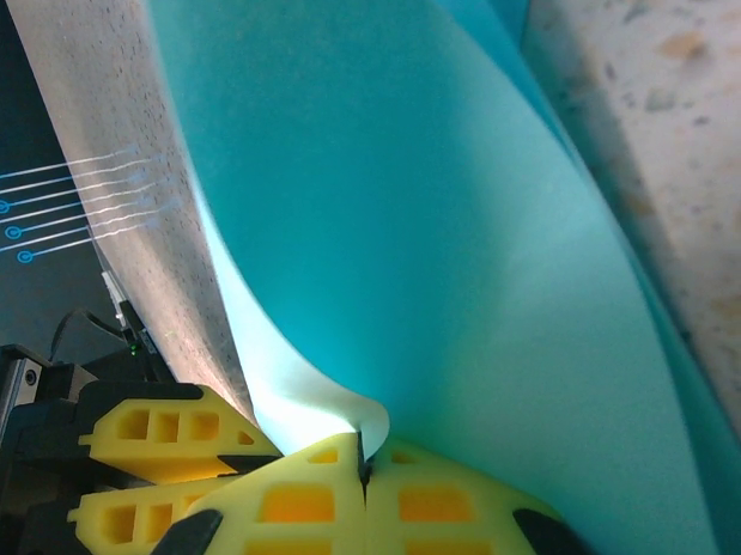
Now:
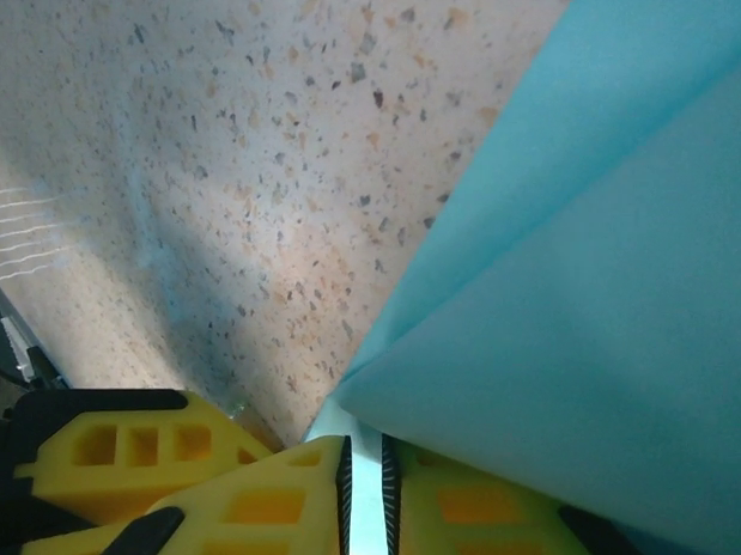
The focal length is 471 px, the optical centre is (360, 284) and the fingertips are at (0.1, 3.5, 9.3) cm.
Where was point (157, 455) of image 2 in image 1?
[177, 434]
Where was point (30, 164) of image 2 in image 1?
[105, 141]
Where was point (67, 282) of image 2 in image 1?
[141, 249]
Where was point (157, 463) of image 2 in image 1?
[177, 440]
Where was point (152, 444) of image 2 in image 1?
[175, 425]
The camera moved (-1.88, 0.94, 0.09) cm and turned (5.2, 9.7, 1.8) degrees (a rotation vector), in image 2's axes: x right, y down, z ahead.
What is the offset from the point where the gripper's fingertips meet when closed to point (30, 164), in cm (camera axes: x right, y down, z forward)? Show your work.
Match in image 1: (105, 141)
Lens distortion: small
Corrected for the turn = (105, 141) rotated by (-5.2, -9.7, -1.8) degrees = (-6, 183)
Parallax in x = -6 - 30 = -36 px
Pixels from centre = -6 - 360 = -366 px
Depth = (focal length * move right - pixels from centre * move ahead) / parallax = (471 * (-1.88) - (-366) * 0.09) / (-36) = (-885.48 - (-32.94)) / (-36) = -852.54 / (-36) = 23.7 cm
Right of the camera: about -16.9 cm
Down from the camera: about -6.2 cm
Offset = (right, down, depth) - fingertips = (-16.9, -6.2, 23.7) - (0.1, 3.5, 9.3) = (-17.0, -9.7, 14.4) cm
Would the fingertips close on that exact spot? no
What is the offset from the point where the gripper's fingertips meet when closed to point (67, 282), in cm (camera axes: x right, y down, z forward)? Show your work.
Match in image 1: (141, 249)
Lens distortion: small
Corrected for the turn = (141, 249) rotated by (-5.2, -9.7, -1.8) degrees = (35, 299)
Parallax in x = 35 - 67 = -32 px
Pixels from centre = 35 - 360 = -325 px
Depth = (focal length * move right - pixels from centre * move ahead) / parallax = (471 * (-1.88) - (-325) * 0.09) / (-32) = (-885.48 - (-29.25)) / (-32) = -856.23 / (-32) = 26.8 cm
Right of the camera: about -16.9 cm
Down from the camera: about -0.1 cm
Offset = (right, down, depth) - fingertips = (-16.9, -0.1, 26.8) - (0.1, 3.5, 9.3) = (-17.0, -3.6, 17.5) cm
Would the fingertips close on that exact spot? no
